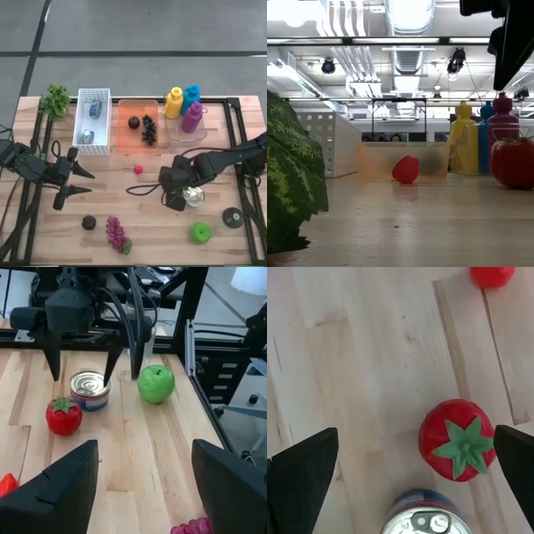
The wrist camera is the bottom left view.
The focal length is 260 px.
How far ahead along the tool axis is the open can at 88,391 from the TCP? Answer: I'd say 40.2 cm.
teleop check: sideways distance from claw to the open can at 88,391? Answer: Best guess: 8.0 cm to the left.
